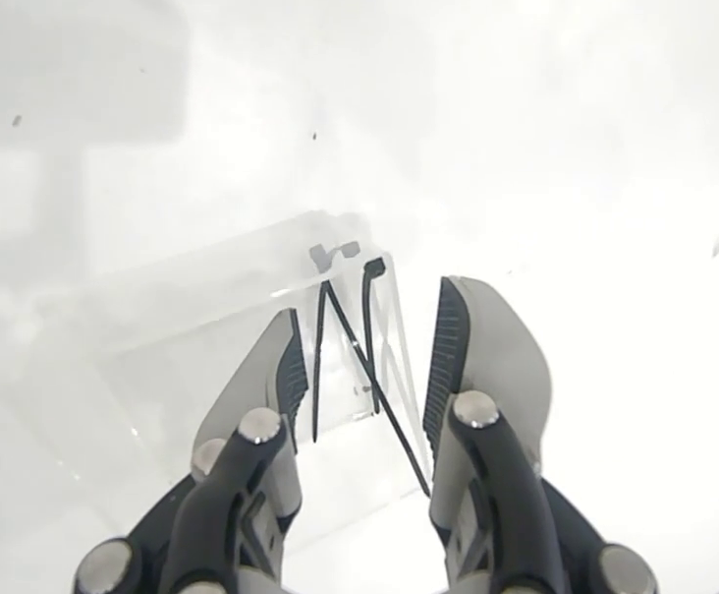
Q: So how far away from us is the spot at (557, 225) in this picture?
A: Roughly 187 millimeters.
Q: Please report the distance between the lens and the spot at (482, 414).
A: Roughly 82 millimeters.
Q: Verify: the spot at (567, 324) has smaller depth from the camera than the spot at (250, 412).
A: No.
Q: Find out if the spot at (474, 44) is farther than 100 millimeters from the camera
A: Yes.
